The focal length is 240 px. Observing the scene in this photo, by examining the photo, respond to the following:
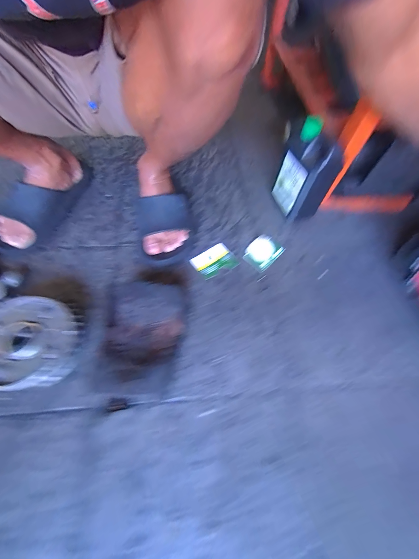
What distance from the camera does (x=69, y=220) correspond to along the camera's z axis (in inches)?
20.36

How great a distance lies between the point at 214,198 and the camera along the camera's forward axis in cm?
59.7

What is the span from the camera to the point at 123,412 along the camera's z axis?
1.163ft

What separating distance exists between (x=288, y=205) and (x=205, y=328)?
1.115ft

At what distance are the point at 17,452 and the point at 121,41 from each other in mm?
503

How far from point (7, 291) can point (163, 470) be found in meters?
0.392

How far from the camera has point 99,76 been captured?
35.5 cm

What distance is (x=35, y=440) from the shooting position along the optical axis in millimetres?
325

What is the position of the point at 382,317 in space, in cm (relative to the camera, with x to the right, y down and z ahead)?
(30.9, 6.8, 42.9)

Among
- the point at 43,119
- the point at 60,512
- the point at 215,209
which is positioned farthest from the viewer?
the point at 215,209

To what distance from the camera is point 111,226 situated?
20.71 inches

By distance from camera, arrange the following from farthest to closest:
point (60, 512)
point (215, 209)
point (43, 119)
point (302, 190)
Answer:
point (215, 209), point (302, 190), point (43, 119), point (60, 512)

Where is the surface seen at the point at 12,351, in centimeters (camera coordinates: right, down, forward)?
(-26.9, 9.8, 32.8)

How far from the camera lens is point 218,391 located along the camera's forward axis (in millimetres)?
374

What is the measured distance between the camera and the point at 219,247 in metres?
0.515

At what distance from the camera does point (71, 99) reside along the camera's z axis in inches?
14.96

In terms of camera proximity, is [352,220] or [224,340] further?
[352,220]

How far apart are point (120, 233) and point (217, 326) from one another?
0.951 feet

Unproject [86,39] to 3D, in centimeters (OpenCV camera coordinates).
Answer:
(-15.2, -29.6, 29.7)

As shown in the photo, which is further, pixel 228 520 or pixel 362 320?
pixel 362 320

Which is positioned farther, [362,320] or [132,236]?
[132,236]

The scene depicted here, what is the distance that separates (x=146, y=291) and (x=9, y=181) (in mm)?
481

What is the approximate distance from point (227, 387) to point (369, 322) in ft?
0.910
